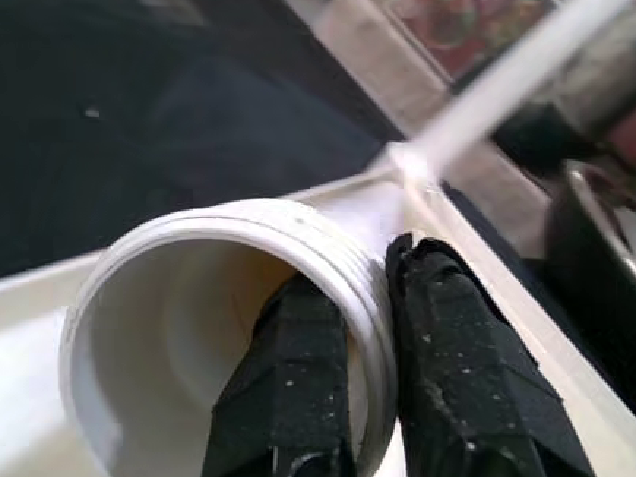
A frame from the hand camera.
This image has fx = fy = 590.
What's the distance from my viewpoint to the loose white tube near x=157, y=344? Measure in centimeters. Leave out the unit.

11.4

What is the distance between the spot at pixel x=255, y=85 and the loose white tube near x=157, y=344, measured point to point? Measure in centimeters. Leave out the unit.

33.6

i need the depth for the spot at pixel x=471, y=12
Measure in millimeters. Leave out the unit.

995

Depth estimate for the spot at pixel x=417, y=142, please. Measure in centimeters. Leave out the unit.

45.2

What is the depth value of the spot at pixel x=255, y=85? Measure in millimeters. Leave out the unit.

423

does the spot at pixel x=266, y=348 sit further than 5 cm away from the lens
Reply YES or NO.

YES

